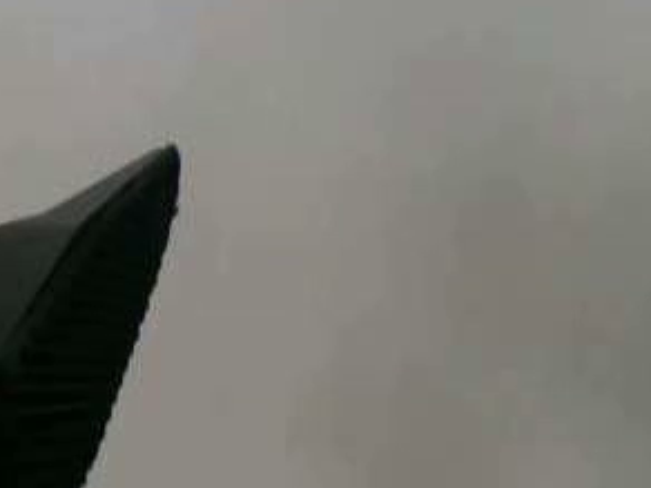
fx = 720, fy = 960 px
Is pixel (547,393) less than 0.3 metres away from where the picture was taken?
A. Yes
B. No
B. No
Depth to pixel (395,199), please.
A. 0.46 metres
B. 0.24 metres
A. 0.46 metres
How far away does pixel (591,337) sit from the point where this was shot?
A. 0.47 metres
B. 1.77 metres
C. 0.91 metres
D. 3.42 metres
A. 0.47 metres
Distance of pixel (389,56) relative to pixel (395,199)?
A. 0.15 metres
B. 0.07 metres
B. 0.07 metres
